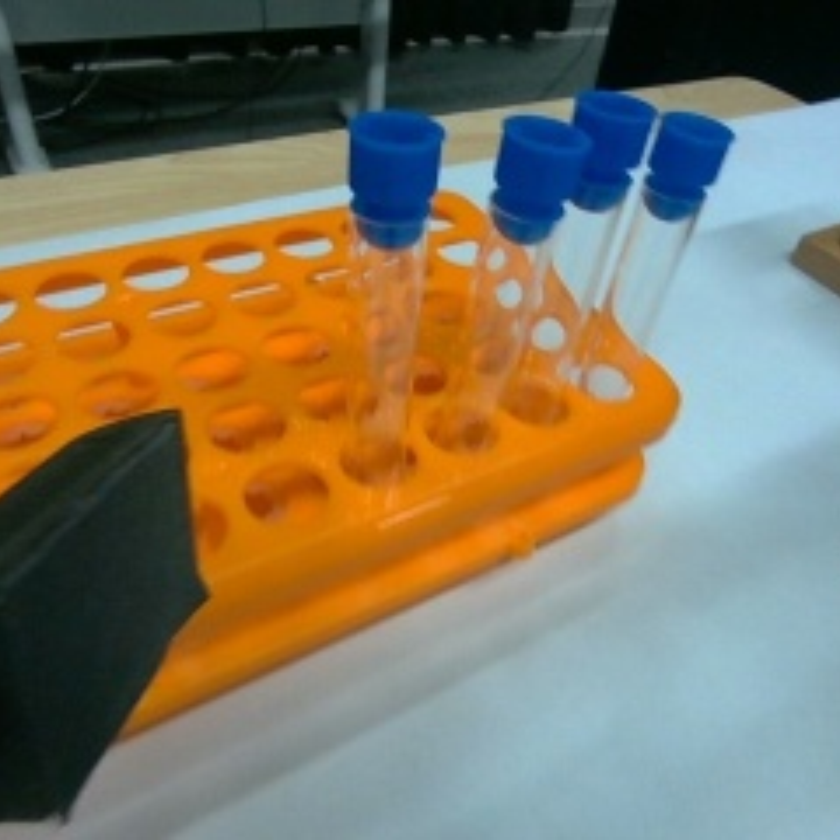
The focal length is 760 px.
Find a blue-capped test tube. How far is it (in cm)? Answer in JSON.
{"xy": [397, 134], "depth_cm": 12.5}
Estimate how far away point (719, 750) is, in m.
0.184
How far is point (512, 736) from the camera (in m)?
0.180
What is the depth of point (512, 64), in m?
2.308
